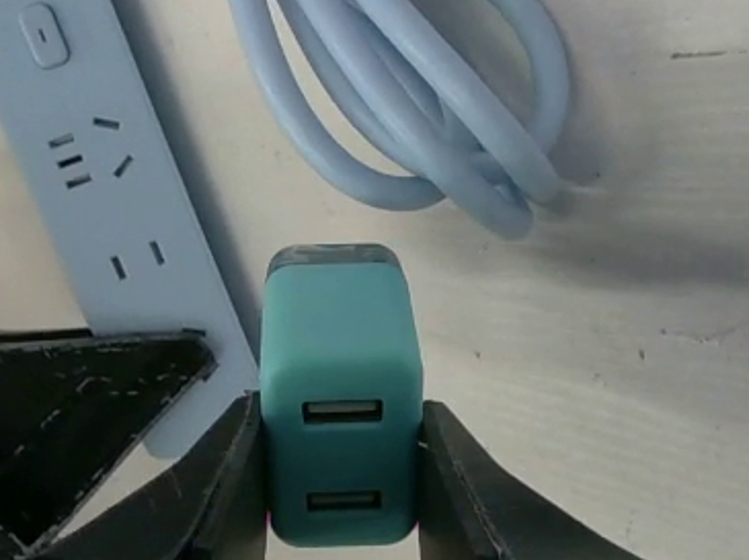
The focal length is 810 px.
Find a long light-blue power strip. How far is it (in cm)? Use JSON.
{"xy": [99, 165], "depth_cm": 24.6}
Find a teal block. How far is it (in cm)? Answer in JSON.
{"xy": [341, 401], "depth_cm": 12.7}
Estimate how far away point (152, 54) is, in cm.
25.2
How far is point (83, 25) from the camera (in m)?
0.236
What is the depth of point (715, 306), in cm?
16.5
